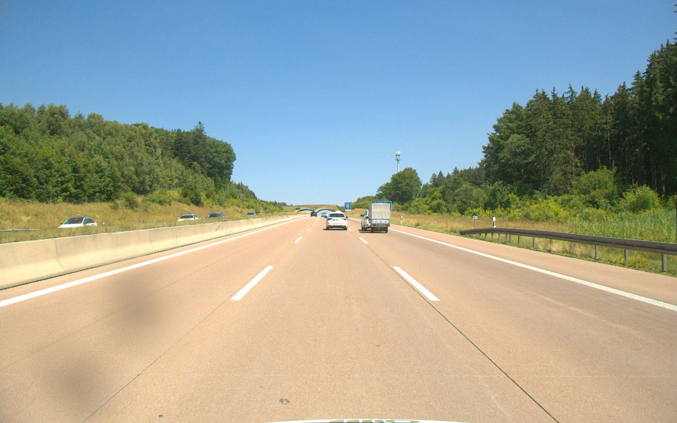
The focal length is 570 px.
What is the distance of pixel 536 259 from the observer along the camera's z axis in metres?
18.1

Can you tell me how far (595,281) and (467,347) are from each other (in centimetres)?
754

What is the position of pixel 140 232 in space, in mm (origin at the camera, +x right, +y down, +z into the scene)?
(-6895, 778, 19274)

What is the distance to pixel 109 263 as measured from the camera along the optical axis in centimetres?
1579

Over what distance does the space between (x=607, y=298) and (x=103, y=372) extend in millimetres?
8417

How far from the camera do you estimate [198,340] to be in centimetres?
661

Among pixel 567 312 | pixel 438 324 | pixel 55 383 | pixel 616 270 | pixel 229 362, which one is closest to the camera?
pixel 55 383

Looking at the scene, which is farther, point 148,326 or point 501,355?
point 148,326

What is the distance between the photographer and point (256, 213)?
2250 inches

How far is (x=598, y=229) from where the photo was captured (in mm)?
23200

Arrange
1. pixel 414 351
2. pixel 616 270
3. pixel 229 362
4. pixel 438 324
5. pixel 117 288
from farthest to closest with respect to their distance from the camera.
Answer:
pixel 616 270 > pixel 117 288 > pixel 438 324 > pixel 414 351 > pixel 229 362

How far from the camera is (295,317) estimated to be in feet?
26.8

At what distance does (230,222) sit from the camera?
37.1 metres

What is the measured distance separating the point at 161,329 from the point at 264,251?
13.3 m

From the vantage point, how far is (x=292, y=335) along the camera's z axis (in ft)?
22.8

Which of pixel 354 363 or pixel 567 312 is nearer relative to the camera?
pixel 354 363

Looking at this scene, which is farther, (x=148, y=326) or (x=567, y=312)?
(x=567, y=312)

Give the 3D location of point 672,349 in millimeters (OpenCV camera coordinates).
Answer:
(3689, 1515, 6386)

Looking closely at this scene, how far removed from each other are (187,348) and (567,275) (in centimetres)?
1026

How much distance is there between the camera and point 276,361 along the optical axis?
5.75 m

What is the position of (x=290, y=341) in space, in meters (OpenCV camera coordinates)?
(-0.63, 1.49, 6.70)

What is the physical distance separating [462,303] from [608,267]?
8125 mm

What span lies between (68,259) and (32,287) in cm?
298
